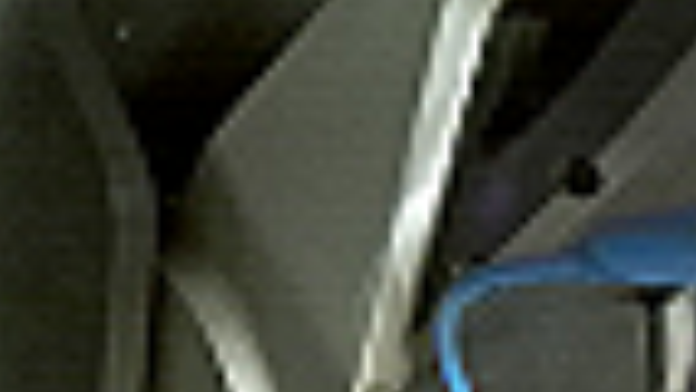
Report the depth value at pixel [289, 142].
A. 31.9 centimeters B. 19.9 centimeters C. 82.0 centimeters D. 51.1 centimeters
B. 19.9 centimeters
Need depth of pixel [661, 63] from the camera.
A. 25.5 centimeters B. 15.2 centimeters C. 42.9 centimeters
B. 15.2 centimeters
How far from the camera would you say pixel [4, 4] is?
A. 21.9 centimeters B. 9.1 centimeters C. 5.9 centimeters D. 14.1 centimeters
A. 21.9 centimeters
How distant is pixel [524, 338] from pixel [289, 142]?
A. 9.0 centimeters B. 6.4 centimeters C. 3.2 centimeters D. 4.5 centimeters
A. 9.0 centimeters
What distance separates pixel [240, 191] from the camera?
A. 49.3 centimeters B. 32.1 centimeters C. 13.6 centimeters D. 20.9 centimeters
D. 20.9 centimeters
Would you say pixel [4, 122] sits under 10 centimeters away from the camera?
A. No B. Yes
A. No
